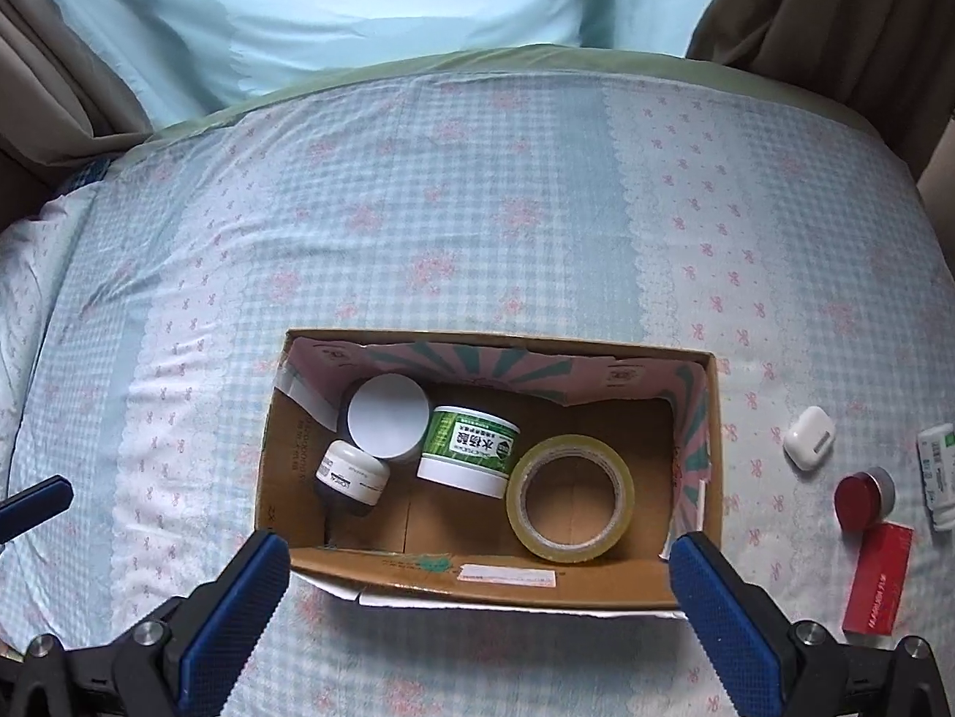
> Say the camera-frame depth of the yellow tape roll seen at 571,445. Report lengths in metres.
0.331 m
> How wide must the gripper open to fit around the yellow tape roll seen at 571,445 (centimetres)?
9.6 cm
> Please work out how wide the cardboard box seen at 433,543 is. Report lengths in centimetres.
17.7 cm
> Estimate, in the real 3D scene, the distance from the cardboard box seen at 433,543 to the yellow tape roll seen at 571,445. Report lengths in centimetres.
14.2 cm
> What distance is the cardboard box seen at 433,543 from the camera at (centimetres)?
36.4 cm
